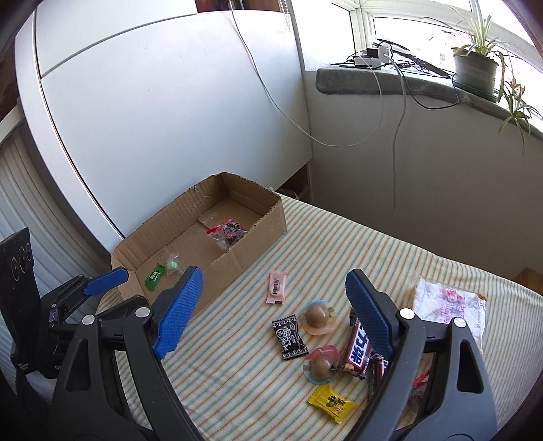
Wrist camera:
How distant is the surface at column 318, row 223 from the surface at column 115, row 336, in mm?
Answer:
approx. 304 millimetres
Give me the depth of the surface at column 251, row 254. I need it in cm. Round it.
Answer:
approx. 28 centimetres
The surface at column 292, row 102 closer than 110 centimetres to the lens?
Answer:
yes
